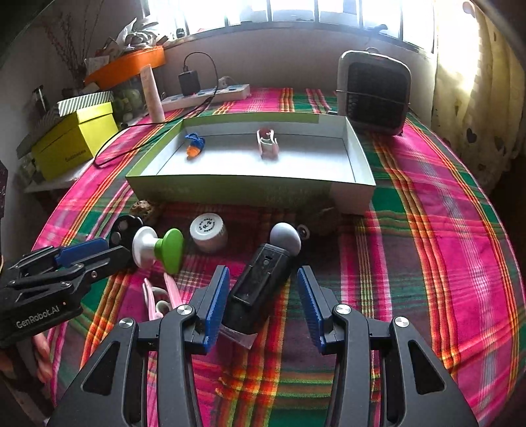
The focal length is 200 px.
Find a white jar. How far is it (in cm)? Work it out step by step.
Position in the image: (208, 230)
Endpoints: (200, 215), (216, 251)
Size in the image = √((216 - 200)² + (251 - 215)²) = 39 px
Actual size ≈ 3.1 cm
Depth = focal length · actual size / size in the image = 200 · 3.1 / 39 = 15.9 cm
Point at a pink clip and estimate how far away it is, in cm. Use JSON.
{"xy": [268, 144], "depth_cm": 22.8}
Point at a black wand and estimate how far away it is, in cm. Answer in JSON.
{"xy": [259, 285], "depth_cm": 11.3}
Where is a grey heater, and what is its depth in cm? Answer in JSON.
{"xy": [375, 92], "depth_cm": 21.6}
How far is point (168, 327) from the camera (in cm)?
6.4
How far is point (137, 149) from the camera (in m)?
0.303
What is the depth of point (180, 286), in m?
0.138
